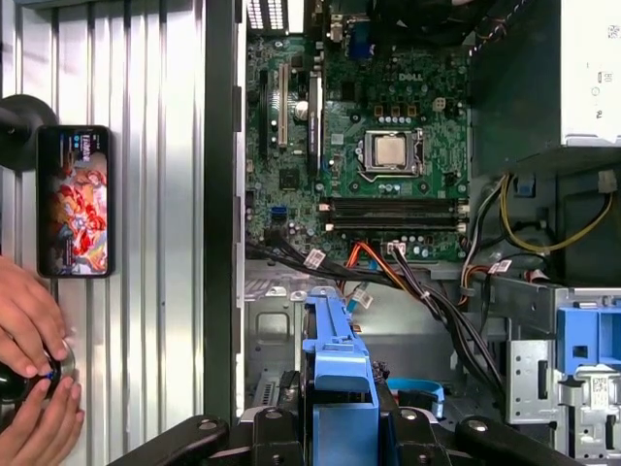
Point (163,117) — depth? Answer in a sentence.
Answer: The photo places point (163,117) at a depth of 42.9 centimetres.
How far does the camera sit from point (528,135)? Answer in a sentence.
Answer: Point (528,135) has a depth from the camera of 32.3 centimetres.
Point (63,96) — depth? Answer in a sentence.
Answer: Relative to the camera, point (63,96) sits at a depth of 42.6 centimetres.
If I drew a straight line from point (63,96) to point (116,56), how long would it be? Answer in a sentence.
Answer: In the real scene, point (63,96) and point (116,56) are separated by 7.4 centimetres, point to point.
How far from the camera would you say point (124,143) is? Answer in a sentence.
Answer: Relative to the camera, point (124,143) sits at a depth of 42.7 centimetres.
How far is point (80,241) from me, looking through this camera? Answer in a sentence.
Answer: Point (80,241) appears at a camera distance of 41.4 centimetres.
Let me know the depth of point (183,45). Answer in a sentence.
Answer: Point (183,45) appears at a camera distance of 42.9 centimetres.
